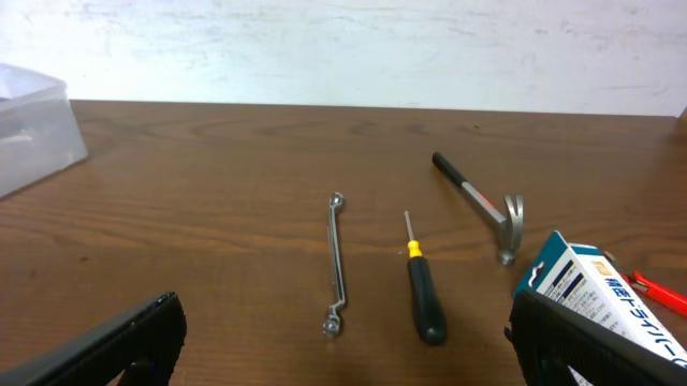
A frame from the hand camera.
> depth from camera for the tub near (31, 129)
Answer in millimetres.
383 mm.
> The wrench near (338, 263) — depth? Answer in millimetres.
312 mm.
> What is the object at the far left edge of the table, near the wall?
It is a clear plastic container.
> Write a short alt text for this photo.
Hand tools, a printed box and a clear plastic bin sit on a brown wooden table, with black gripper fingers in the foreground.
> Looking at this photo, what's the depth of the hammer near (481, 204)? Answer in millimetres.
365 mm.
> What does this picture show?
It shows a wooden tabletop against a pale wall, with several hand tools laid out, a box with Japanese writing on the right and a clear plastic container on the left, seen from between two black gripper fingers.
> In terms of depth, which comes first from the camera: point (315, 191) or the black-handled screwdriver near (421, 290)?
The black-handled screwdriver near (421, 290).
